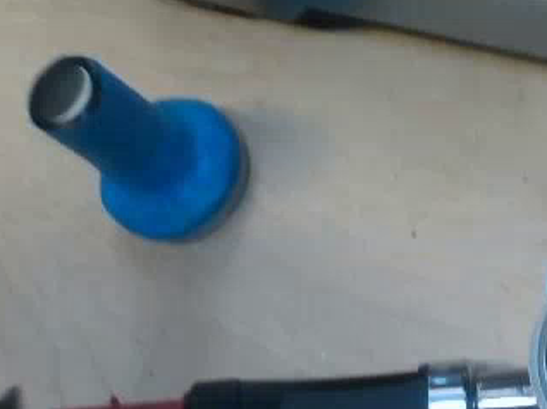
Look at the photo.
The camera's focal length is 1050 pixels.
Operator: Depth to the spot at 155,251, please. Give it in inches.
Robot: 14.1
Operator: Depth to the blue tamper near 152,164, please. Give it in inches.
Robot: 12.9
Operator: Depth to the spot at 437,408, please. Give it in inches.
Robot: 10.8
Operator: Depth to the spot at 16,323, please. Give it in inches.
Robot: 14.6
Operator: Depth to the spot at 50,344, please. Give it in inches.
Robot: 14.2
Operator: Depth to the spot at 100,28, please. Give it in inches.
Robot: 15.9
